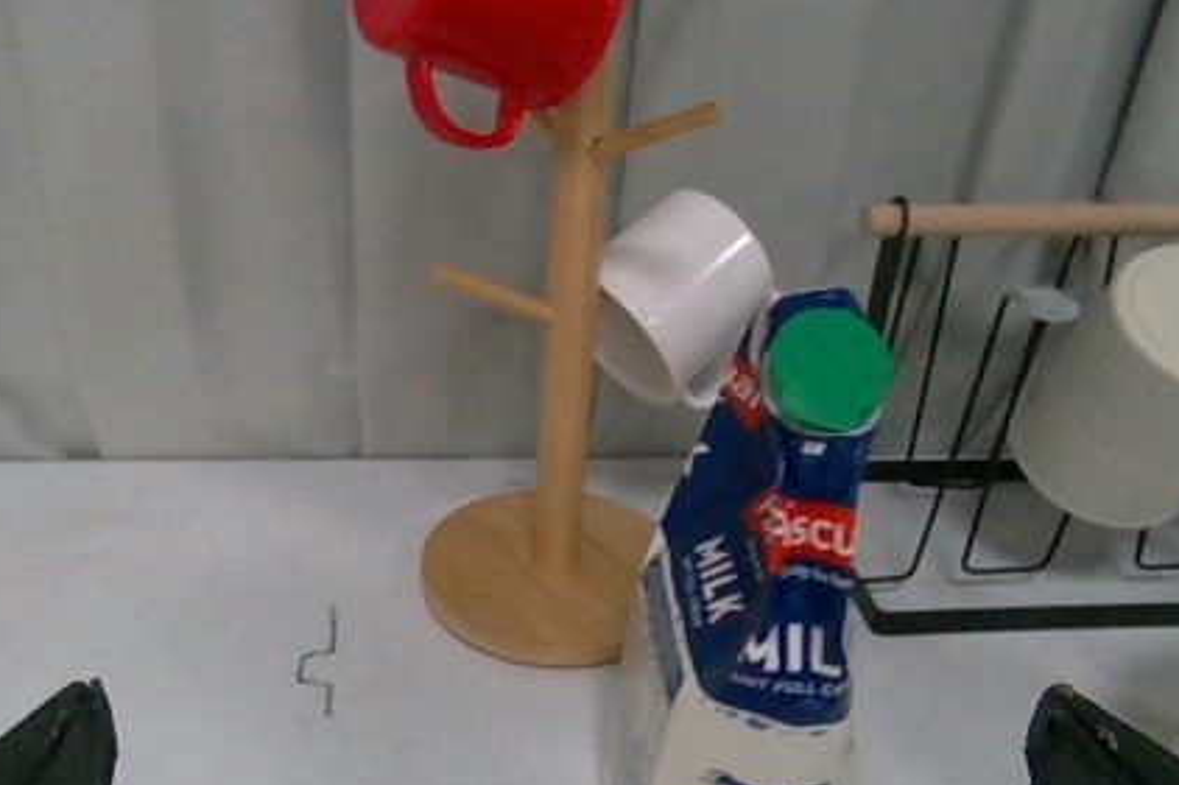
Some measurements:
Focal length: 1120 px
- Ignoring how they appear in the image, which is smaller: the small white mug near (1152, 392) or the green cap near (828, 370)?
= green cap
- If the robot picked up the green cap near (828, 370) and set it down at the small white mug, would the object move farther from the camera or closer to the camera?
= farther
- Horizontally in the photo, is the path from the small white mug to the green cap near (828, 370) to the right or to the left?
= left
